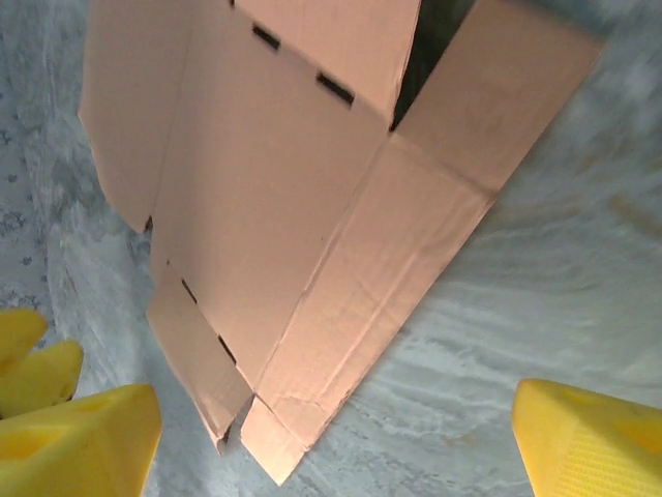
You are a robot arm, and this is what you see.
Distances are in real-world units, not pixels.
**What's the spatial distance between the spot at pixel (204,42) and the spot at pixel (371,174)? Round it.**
Approximately 12 centimetres

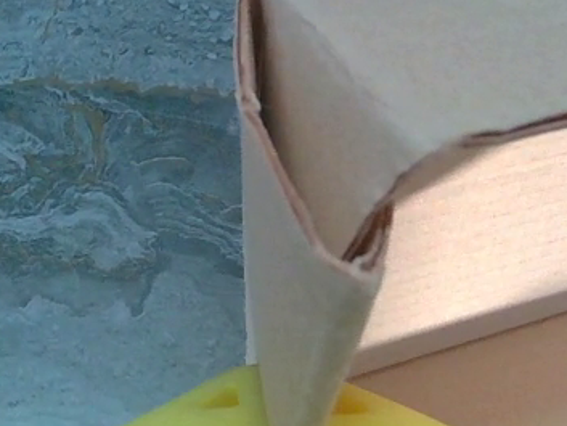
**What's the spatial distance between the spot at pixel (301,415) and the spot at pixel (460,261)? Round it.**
Approximately 7 centimetres

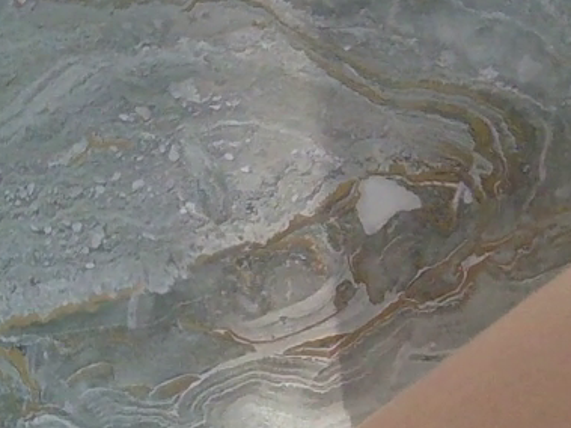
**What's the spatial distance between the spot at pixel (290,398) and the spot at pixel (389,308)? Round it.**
Approximately 5 centimetres

